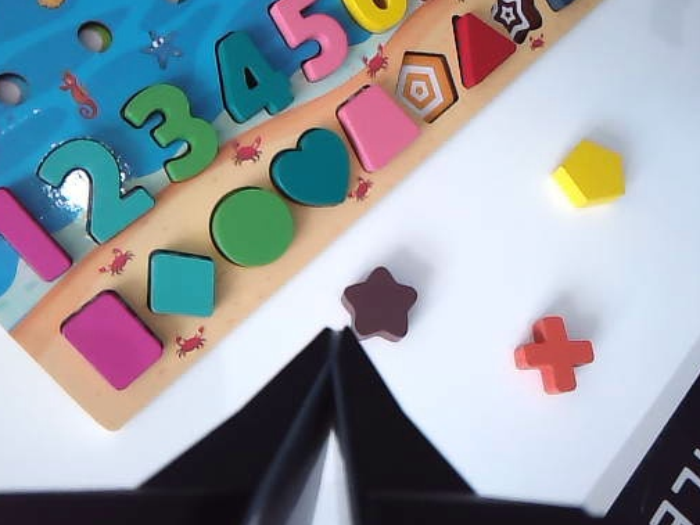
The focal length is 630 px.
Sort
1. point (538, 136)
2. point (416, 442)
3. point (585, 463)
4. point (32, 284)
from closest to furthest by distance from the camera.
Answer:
point (416, 442) < point (32, 284) < point (585, 463) < point (538, 136)

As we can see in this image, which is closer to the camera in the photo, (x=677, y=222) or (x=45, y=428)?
(x=45, y=428)

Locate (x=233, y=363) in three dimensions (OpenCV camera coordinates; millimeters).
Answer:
(-48, 42, 266)

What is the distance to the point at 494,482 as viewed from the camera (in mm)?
272

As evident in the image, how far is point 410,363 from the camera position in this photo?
0.919 ft

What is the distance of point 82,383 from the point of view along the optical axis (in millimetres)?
247

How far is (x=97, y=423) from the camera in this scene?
249mm

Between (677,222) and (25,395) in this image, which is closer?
(25,395)

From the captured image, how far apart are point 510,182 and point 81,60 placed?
0.664 feet

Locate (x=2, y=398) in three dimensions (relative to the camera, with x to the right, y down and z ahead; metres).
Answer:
(-0.131, 0.051, 0.245)

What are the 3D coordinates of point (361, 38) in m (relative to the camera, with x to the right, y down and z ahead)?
(0.005, -0.105, 0.292)

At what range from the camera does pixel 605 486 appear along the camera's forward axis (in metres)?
0.281

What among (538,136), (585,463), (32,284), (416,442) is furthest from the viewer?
(538,136)

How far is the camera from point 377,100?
0.288 m

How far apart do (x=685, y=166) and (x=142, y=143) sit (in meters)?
0.282

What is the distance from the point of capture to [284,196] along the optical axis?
0.276m

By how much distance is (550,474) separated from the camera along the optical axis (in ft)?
0.912

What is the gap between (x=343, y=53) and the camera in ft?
0.922

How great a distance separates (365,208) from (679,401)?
176 mm

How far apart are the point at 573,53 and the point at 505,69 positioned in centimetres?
5.2

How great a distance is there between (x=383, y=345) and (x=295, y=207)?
0.073 meters

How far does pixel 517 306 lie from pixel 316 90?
0.453 feet

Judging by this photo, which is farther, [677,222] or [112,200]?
[677,222]
